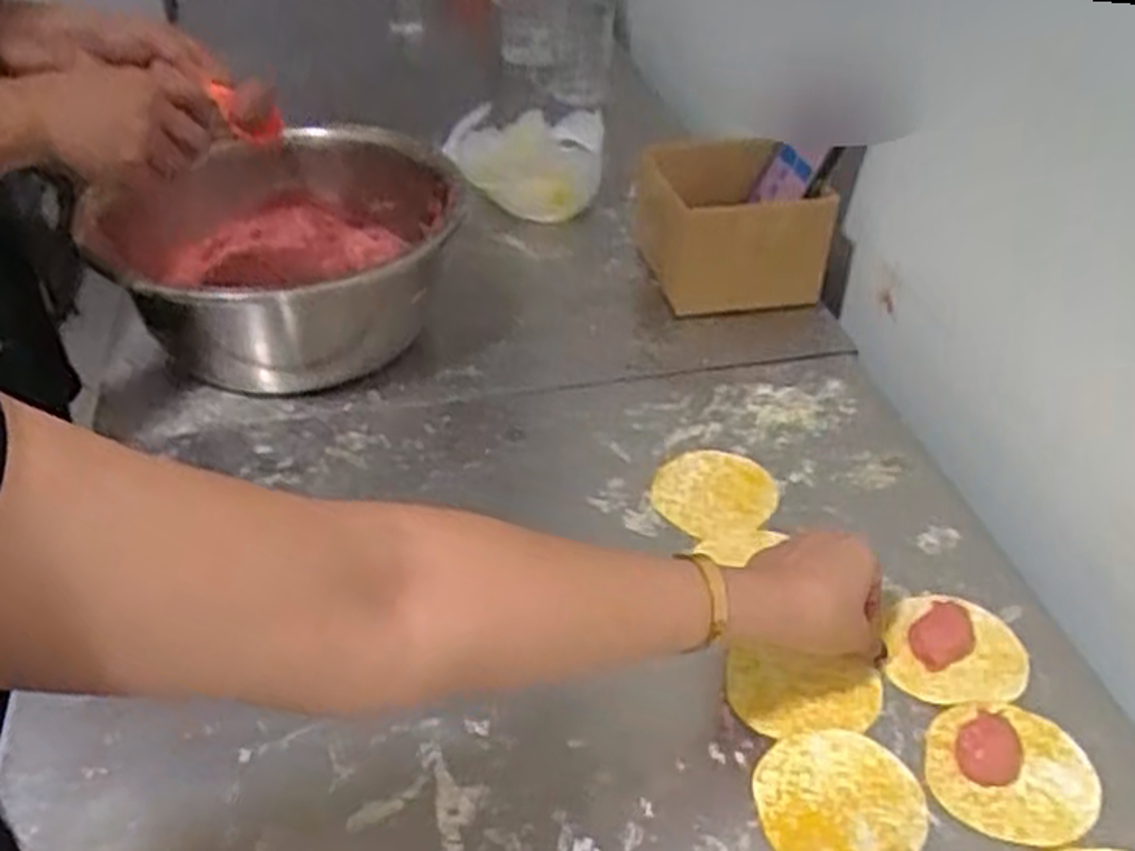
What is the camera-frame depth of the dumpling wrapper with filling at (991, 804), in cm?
53.9
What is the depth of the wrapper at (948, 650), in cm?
59.8
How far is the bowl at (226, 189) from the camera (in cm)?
86.5
